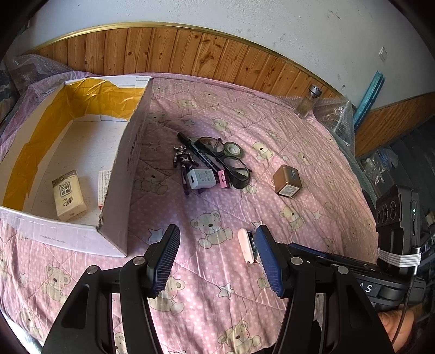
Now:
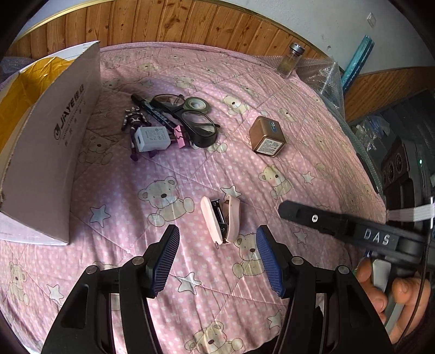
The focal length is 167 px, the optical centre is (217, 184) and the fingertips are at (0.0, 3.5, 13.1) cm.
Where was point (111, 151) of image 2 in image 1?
[165, 184]
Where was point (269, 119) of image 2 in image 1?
[290, 166]
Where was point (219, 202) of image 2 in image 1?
[252, 233]
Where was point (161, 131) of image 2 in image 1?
[209, 174]
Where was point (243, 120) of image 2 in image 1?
[268, 165]
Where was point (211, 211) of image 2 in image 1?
[247, 239]
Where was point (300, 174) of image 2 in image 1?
[311, 212]
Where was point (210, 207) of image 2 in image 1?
[247, 236]
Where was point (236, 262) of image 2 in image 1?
[260, 277]
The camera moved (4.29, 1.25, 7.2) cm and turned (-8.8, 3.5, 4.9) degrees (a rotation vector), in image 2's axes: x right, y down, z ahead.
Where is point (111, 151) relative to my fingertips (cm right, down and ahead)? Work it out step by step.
Match in image 1: (165, 184)
Lens distortion: too large to triangulate
Depth by eye ≈ 20.1 cm
Right of the camera ≈ -15.1 cm
Down from the camera ≈ -4.7 cm
From the fingertips = (right, down, depth) - fingertips = (-15.1, -4.7, 20.1) - (0.0, 3.5, 13.1) = (-15.1, -8.2, 7.0) cm
Between the fingers? no
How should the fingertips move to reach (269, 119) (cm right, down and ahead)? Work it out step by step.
Match in image 1: (290, 166)
Lens distortion: too large to triangulate
Depth by eye ≈ 27.2 cm
Right of the camera ≈ 9.2 cm
Down from the camera ≈ -11.6 cm
From the fingertips = (right, down, depth) - fingertips = (9.2, -11.6, 27.2) - (0.0, 3.5, 13.1) = (9.2, -15.1, 14.1) cm
Between the fingers? no
